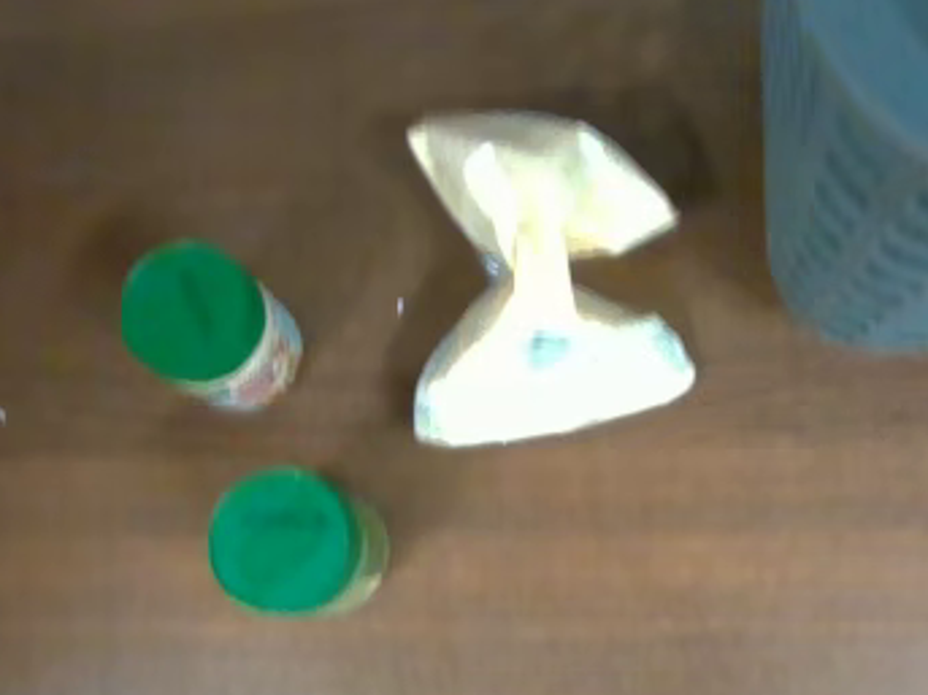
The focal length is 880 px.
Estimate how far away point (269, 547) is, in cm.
38.9
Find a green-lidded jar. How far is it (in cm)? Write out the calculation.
Location: (212, 333)
Opposite edges: (130, 270), (289, 383)
Size in the image = sqrt((289 - 130)^2 + (383 - 270)^2) = 195 px
Actual size ≈ 9.6 cm
Distance = focal length * actual size / size in the image = 880 * 9.6 / 195 = 43.3 cm
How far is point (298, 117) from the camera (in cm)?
51.6
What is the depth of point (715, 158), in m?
0.476
